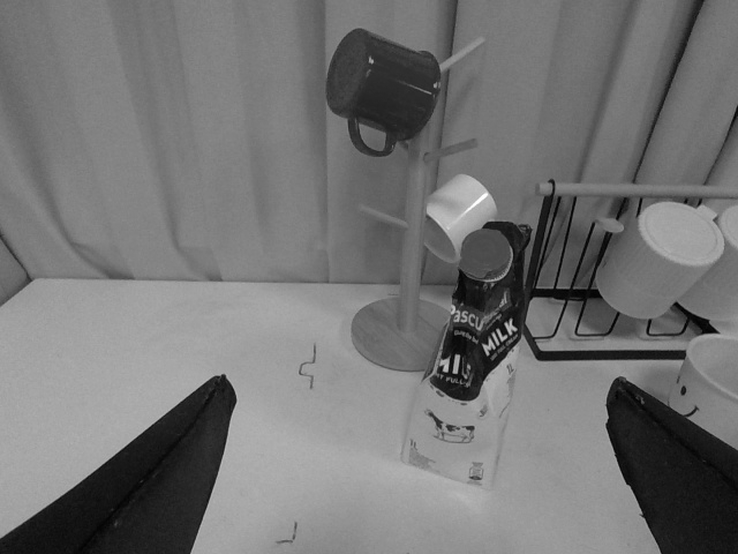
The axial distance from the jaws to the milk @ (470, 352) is 15.8 centimeters.
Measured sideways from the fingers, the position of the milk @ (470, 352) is 5.8 centimeters to the right.
